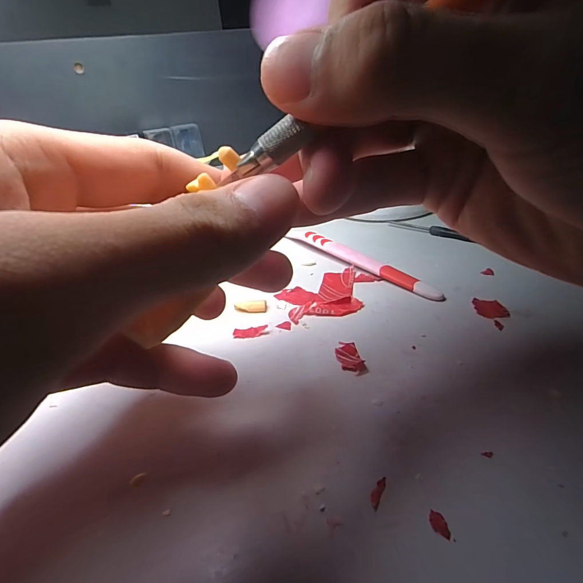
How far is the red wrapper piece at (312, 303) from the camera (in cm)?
19.4
